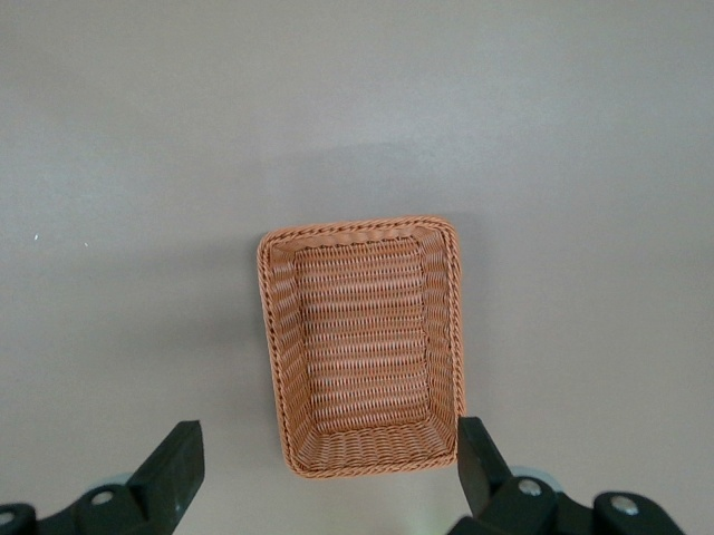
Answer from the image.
1. How far forward is the basket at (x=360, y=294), measured from the fingertips along where the gripper points? I need it in cm. Use a full sentence.
The gripper's remaining advance to be level with the basket is 41.5 centimeters.
2. Horizontal alignment with the basket requires moving which way, left or right? Use a full sentence.
Aligning the TCP with the basket requires a shift to the right.
